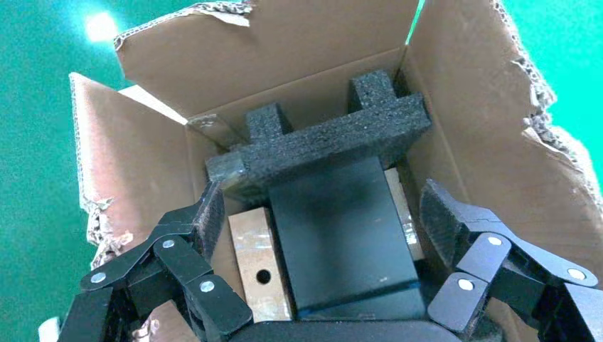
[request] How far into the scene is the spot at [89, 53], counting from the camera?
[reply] Seen from the camera, the spot at [89, 53] lies at a depth of 0.428 meters.
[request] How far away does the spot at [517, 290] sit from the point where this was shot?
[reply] The spot at [517, 290] appears at a camera distance of 0.101 meters.
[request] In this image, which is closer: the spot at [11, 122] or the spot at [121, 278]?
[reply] In the depth comparison of the spot at [11, 122] and the spot at [121, 278], the closer one is the spot at [121, 278].
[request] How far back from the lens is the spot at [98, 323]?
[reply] The z-distance from the camera to the spot at [98, 323] is 0.077 meters.
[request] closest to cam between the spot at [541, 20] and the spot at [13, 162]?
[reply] Comparing the spot at [541, 20] with the spot at [13, 162], the nearer to the camera is the spot at [541, 20].
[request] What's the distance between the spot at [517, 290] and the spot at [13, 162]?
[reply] The spot at [517, 290] and the spot at [13, 162] sit about 0.576 meters from each other.
